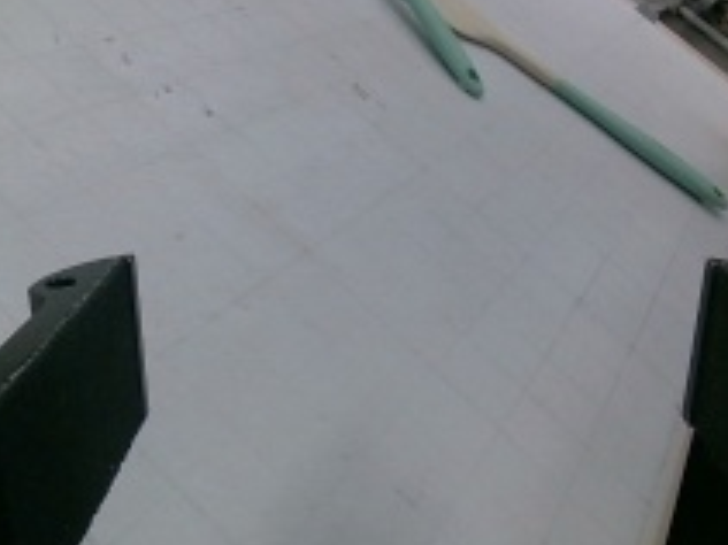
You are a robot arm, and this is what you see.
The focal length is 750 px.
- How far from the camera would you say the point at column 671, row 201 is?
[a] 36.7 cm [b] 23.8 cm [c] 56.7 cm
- a
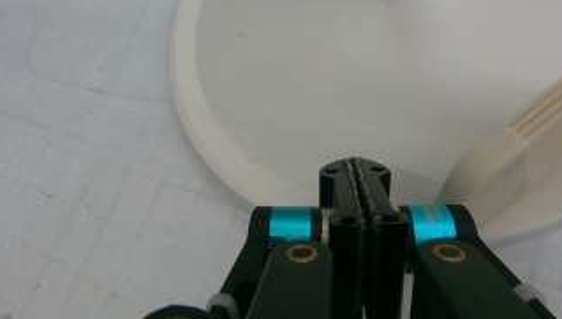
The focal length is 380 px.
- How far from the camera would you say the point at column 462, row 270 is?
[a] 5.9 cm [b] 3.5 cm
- a
